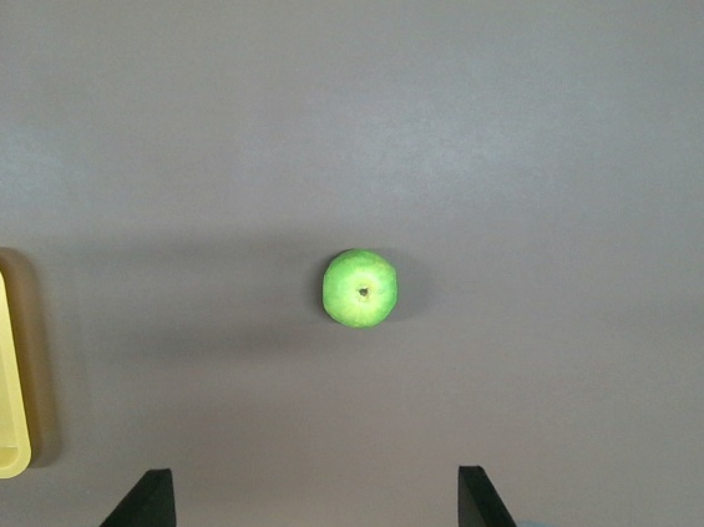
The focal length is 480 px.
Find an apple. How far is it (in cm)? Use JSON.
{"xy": [360, 280], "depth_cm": 45.9}
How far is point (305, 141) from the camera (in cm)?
49.1
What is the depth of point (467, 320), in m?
0.53
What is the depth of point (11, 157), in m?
0.49
